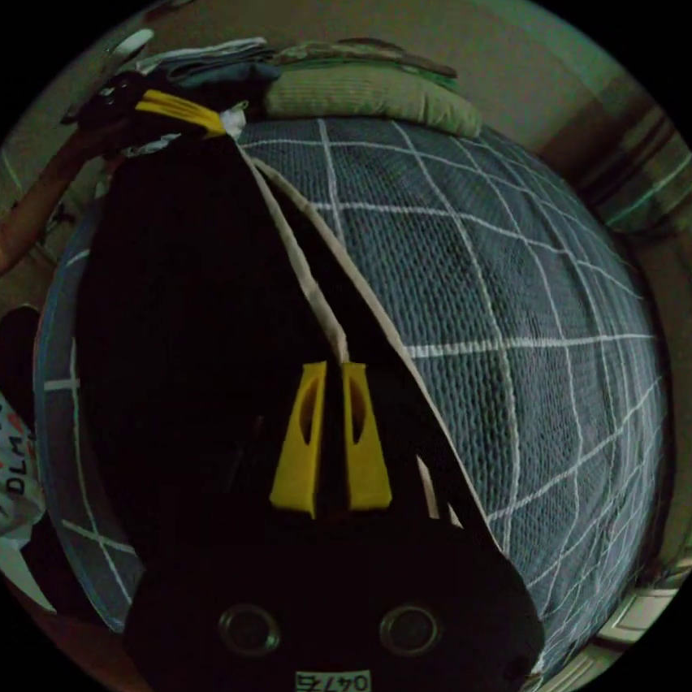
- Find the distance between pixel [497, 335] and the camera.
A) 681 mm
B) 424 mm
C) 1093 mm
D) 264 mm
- D)
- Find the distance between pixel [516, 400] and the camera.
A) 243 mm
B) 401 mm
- A)
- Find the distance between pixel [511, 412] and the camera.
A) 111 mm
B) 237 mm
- B)
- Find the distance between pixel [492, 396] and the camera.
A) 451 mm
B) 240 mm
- B)
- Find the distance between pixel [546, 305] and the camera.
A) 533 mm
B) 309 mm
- B)
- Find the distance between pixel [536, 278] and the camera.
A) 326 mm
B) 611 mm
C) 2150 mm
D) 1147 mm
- A)
